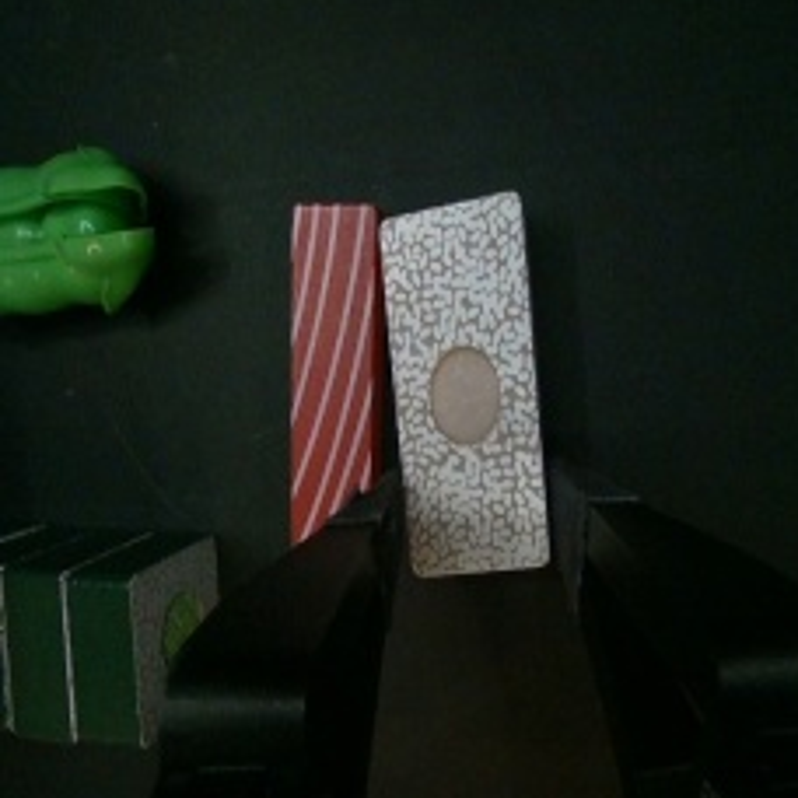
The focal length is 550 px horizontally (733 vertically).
How far is the green toy vegetable @ (71,239) from the small white speckled rice block @ (463,386)?
11.0 centimeters
How wide do my fingers need to spread to hold the small white speckled rice block @ (463,386)?
3.5 centimeters
What's the z-distance of the green toy vegetable @ (71,239) from the camera?
14.6 centimeters
